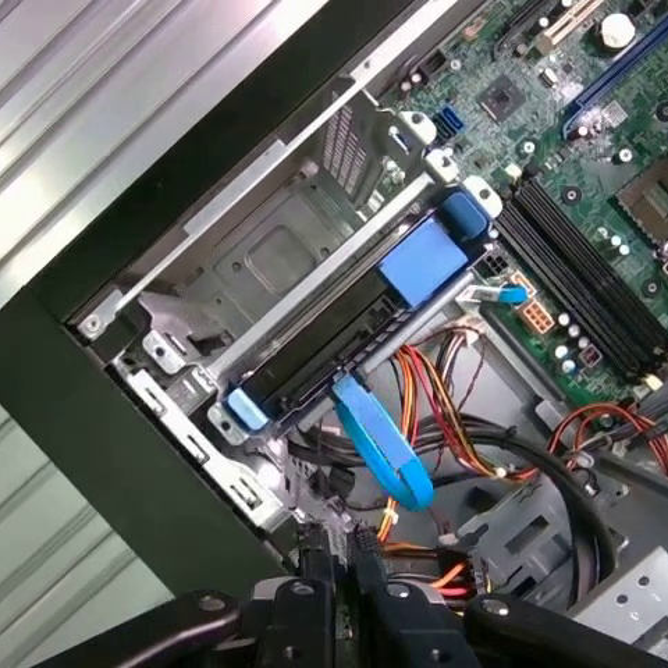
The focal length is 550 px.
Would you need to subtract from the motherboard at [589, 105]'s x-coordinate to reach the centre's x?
Yes.

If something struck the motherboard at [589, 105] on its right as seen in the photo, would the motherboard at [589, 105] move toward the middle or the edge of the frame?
The middle.

